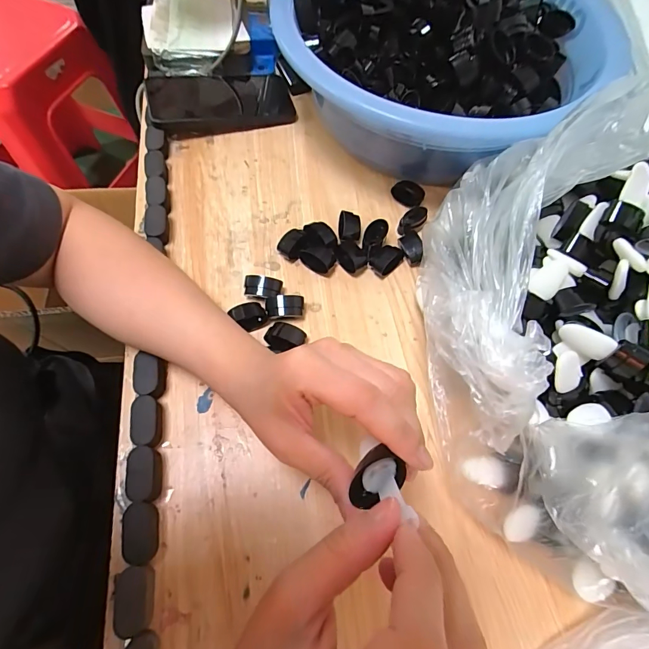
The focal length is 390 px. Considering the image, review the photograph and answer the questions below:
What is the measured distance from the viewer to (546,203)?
28.5cm

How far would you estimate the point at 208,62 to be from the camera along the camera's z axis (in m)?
0.463

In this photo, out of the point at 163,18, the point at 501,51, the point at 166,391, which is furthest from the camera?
the point at 163,18

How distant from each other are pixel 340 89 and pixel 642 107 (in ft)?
0.783

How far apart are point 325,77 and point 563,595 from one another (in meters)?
0.433

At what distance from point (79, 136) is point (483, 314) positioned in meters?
1.590

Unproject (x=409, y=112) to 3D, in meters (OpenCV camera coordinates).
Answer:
(0.070, -0.174, 0.322)

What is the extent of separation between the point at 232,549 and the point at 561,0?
660 mm

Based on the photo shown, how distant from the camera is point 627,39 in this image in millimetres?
397

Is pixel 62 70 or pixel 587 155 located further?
pixel 62 70

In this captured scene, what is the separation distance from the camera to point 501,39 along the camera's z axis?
16.25 inches

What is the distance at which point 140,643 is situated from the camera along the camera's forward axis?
234 mm

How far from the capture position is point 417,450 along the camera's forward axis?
0.579ft

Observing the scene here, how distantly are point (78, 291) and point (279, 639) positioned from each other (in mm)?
258

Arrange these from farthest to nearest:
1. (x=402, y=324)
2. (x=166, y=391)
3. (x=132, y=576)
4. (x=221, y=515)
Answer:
(x=402, y=324) → (x=166, y=391) → (x=221, y=515) → (x=132, y=576)

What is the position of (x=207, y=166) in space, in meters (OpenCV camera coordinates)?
(-0.129, -0.173, 0.430)

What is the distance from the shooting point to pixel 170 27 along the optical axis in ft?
1.536

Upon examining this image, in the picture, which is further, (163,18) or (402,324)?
(163,18)

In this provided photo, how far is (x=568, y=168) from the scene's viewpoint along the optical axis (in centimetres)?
27.8

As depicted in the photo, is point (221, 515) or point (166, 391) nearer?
point (221, 515)

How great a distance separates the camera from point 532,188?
0.842ft

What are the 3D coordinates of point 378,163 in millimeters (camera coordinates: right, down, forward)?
(59, -178, 431)

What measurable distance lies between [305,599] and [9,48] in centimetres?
116.0
